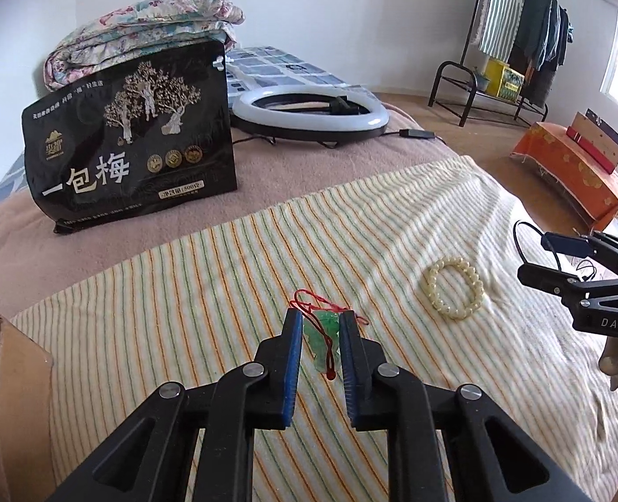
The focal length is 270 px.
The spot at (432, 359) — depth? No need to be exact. 0.17 m
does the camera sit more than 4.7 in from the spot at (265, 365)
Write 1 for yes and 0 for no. 0
